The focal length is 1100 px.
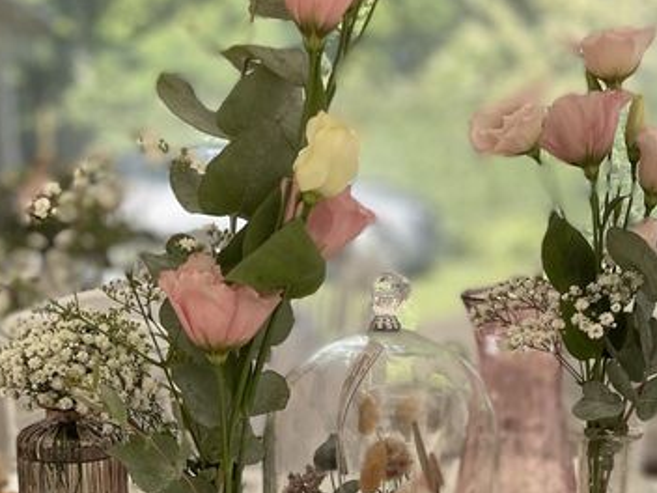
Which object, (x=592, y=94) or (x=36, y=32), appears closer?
(x=592, y=94)

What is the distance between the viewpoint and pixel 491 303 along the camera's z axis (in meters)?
0.84

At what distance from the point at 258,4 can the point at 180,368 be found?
25 cm

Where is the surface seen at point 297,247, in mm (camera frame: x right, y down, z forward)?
(-18, 0, 628)

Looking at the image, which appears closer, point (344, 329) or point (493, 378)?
point (493, 378)

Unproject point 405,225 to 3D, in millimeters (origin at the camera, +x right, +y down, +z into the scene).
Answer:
(334, -94, 4806)

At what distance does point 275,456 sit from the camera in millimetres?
941

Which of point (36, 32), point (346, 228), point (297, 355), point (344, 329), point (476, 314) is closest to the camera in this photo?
point (346, 228)

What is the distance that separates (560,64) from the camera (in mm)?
4512

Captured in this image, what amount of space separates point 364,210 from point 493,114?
0.19 metres

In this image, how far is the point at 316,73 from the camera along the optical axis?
2.22 ft

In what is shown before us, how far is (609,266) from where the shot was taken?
802 mm

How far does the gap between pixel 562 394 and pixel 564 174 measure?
3.31 m

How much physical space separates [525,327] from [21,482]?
0.42 meters

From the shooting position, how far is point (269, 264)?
0.63 meters

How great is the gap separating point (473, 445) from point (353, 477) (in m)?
0.17

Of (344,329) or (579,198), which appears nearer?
(344,329)

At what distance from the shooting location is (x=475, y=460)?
41.9 inches

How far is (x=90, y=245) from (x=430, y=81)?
8.95 ft

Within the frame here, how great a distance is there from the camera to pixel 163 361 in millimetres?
758

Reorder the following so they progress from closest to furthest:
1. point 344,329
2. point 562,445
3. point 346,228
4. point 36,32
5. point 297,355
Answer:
point 346,228, point 562,445, point 297,355, point 344,329, point 36,32

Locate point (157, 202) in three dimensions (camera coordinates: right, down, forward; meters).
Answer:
(-0.68, -0.17, 4.35)

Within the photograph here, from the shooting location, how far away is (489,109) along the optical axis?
0.82 m
